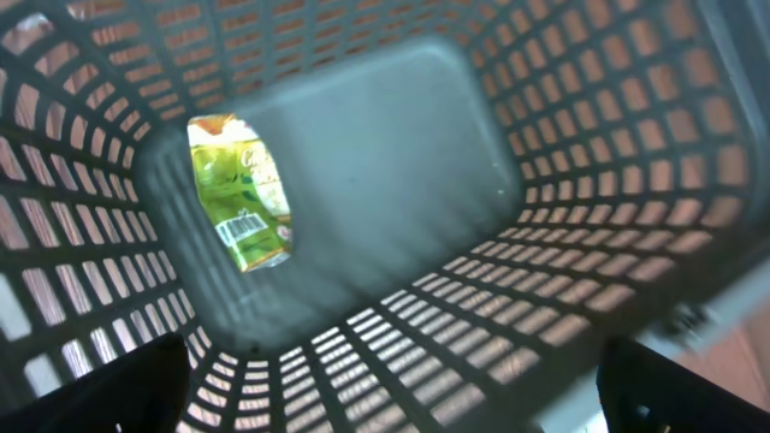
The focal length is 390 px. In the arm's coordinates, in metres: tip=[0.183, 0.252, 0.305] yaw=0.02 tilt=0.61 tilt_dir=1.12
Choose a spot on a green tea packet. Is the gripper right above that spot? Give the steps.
Green tea packet: pixel (238, 187)
Going straight down, the gripper lands at: (291, 277)
Offset right in the image ≈ -0.048 m
Offset up in the image ≈ 0.079 m
Image right, in the arm's axes = (cos(yaw), sin(yaw)) = (cos(0.02), sin(0.02)) = (1.000, 0.020)
Image up, in the arm's axes = (-sin(yaw), cos(yaw)) = (-0.020, 1.000)
Move = offset right * image right + offset up * image up = -0.048 * (1.000, 0.020) + 0.079 * (-0.020, 1.000) = (-0.050, 0.078) m
Target = tip + move = (0.183, 0.252) + (-0.050, 0.078) = (0.133, 0.330) m
Distance to move = sqrt((-0.050)^2 + 0.078^2) = 0.093 m
Lined up (within 0.02 m)? 0.093 >= 0.02, so no
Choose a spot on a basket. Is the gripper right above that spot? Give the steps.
Basket: pixel (517, 140)
Going straight down, the gripper lands at: (291, 277)
Offset right in the image ≈ 0.230 m
Offset up in the image ≈ 0.147 m
Image right, in the arm's axes = (cos(yaw), sin(yaw)) = (cos(0.02), sin(0.02)) = (1.000, 0.020)
Image up, in the arm's axes = (-sin(yaw), cos(yaw)) = (-0.020, 1.000)
Move = offset right * image right + offset up * image up = 0.230 * (1.000, 0.020) + 0.147 * (-0.020, 1.000) = (0.227, 0.152) m
Target = tip + move = (0.183, 0.252) + (0.227, 0.152) = (0.410, 0.404) m
Distance to move = sqrt(0.227^2 + 0.152^2) = 0.273 m
Lined up (within 0.02 m)? 0.273 >= 0.02, so no
